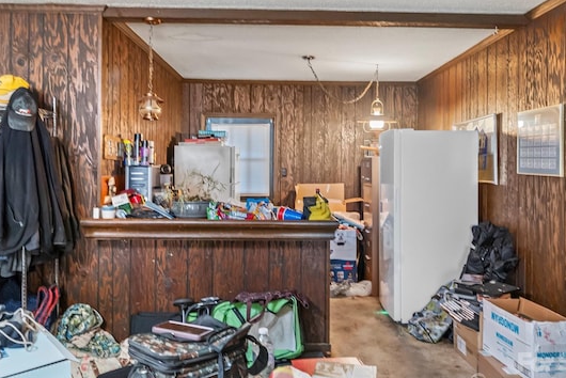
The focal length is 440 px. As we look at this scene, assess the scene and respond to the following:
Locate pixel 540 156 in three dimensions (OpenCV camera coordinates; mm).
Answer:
(1871, -236, 3177)

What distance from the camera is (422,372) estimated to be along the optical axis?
3021 millimetres

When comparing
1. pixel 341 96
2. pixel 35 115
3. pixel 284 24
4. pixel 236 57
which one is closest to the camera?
pixel 35 115

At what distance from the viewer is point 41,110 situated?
3.05 m

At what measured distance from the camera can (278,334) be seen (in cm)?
287

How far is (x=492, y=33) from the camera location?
147 inches

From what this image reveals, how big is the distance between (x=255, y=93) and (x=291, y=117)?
1.91 ft

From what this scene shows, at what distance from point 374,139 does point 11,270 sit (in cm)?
461

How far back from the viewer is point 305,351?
10.2 ft

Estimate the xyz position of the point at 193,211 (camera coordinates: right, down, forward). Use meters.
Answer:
(-0.64, 0.16, 3.16)

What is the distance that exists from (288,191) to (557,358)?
3.90 m

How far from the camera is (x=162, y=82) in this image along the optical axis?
16.6ft

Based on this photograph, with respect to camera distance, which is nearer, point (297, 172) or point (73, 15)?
point (73, 15)

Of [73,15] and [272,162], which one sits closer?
[73,15]

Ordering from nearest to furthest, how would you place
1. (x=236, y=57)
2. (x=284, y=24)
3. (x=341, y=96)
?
(x=284, y=24) < (x=236, y=57) < (x=341, y=96)

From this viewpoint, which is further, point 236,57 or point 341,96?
point 341,96

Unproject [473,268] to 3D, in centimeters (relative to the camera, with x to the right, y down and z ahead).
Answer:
(162, 68, 373)

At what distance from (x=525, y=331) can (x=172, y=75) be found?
15.0 ft

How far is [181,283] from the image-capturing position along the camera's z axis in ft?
10.5

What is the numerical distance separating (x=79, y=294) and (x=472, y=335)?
2856 millimetres

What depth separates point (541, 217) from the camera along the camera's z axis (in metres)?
3.20

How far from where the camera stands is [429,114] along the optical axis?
5608mm

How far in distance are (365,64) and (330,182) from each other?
1725 mm
